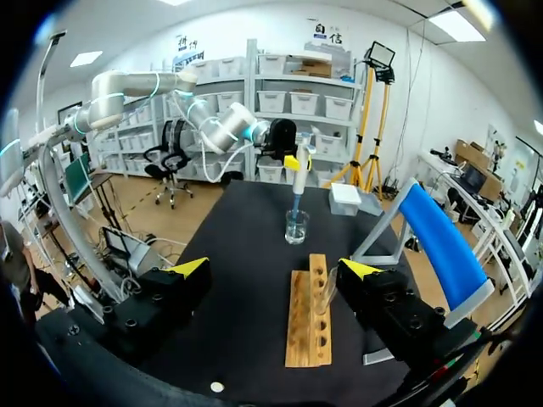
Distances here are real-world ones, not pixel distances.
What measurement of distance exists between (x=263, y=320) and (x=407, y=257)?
5.747 feet

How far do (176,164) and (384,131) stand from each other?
8.540 ft

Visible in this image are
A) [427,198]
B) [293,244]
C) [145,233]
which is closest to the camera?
[427,198]

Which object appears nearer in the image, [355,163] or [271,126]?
[271,126]

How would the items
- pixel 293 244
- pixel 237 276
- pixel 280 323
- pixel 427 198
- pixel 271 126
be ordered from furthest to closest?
pixel 293 244 → pixel 271 126 → pixel 237 276 → pixel 280 323 → pixel 427 198

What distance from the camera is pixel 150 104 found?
70.43 inches

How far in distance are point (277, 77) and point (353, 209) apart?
1.529 meters

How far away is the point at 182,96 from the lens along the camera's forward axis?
599 mm

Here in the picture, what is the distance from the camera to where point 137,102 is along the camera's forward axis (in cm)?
206.5

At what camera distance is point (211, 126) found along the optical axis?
0.521 meters

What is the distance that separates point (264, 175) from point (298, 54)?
1.440 meters

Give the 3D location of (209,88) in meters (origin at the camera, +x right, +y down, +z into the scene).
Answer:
(-0.863, -1.456, 1.946)

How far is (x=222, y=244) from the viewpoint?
499 mm

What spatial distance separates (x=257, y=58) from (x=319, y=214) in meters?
1.721

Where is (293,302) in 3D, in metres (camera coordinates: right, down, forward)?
(0.042, 0.228, 0.343)

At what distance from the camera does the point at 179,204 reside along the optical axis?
1.920m

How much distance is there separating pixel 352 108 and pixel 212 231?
1.955 metres

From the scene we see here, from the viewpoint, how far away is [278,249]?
495 millimetres

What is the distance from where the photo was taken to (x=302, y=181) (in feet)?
1.355

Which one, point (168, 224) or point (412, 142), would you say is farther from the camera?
point (412, 142)

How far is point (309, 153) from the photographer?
372 mm

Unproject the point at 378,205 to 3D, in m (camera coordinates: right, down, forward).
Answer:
(0.414, 0.030, 0.629)

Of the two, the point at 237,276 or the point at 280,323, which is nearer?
the point at 280,323
